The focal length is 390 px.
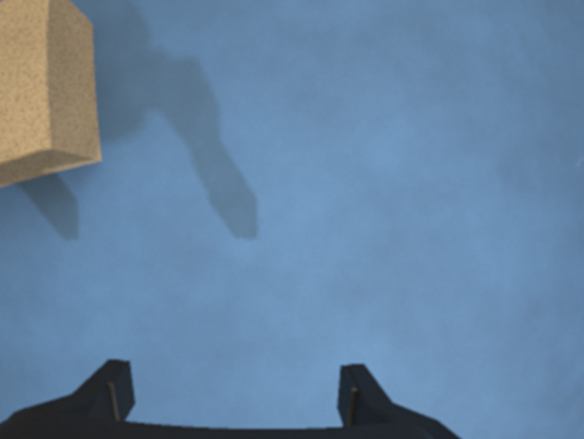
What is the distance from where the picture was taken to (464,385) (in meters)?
0.196

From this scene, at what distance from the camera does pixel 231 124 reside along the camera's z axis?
0.179m

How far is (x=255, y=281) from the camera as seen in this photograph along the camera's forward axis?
0.183m

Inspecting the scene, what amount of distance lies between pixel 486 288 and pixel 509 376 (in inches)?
2.49

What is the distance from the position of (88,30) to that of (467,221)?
222 millimetres

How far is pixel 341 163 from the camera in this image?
0.604 ft

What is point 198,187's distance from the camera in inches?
7.06

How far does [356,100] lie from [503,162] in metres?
0.089

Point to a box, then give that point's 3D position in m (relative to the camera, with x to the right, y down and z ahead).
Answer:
[2, 97], at (-0.116, -0.052, 0.120)

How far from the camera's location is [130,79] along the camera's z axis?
17.4 centimetres

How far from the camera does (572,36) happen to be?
19.3 cm

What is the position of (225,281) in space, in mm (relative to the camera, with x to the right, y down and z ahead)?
(-32, 30, 182)

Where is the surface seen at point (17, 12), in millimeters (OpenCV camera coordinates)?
(-114, -91, 118)

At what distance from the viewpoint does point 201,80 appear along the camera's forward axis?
177mm
